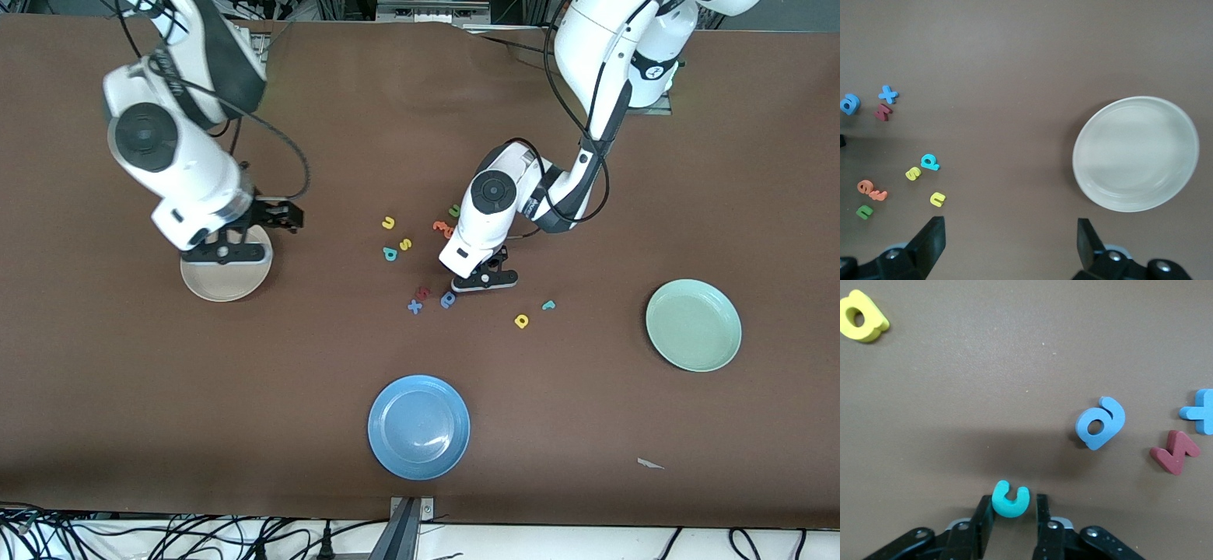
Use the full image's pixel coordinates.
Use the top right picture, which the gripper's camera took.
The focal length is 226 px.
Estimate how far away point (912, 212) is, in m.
0.443
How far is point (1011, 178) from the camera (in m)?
0.413
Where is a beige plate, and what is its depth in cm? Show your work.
Position in the image: (1136, 153)
Edges: (1078, 183), (1193, 125)
Apparent size = √((1193 - 1078)² + (183 - 125)²) = 129 px
Real size ≈ 20.0 cm
Distance from the camera = focal length × real size / apparent size = 226 × 20.0 / 129 = 35.0 cm
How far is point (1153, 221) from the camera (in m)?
0.421
